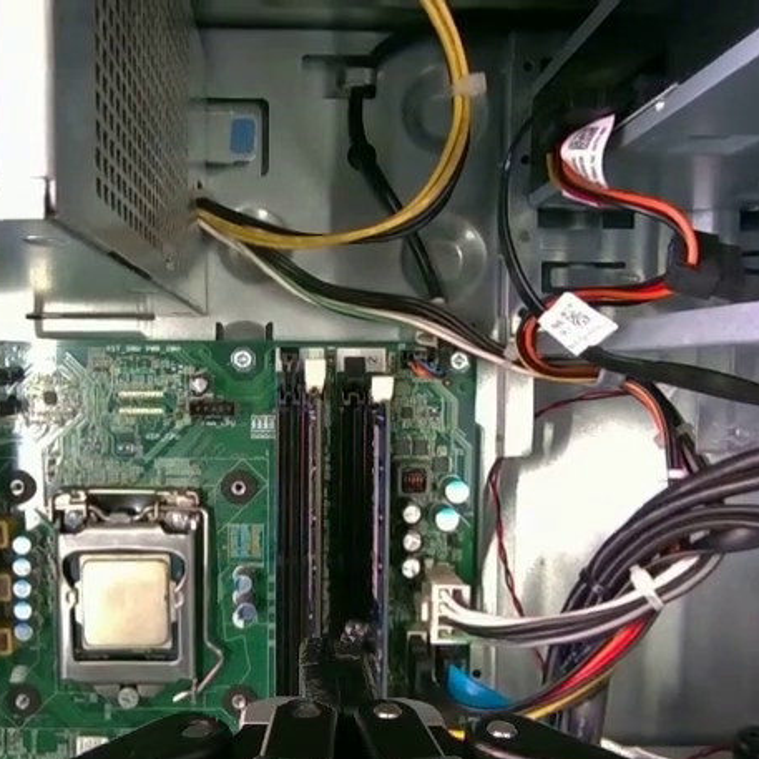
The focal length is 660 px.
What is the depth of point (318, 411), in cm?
21.7
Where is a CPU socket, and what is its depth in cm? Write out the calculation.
Pixel: (127, 582)
Opposite edges: (130, 490), (130, 683)
Size in the image = 683 - 490 = 193 px
Actual size ≈ 6.5 cm
Depth = focal length * actual size / size in the image = 660 * 6.5 / 193 = 22.2 cm
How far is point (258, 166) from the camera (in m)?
0.230
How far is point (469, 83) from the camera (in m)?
0.153
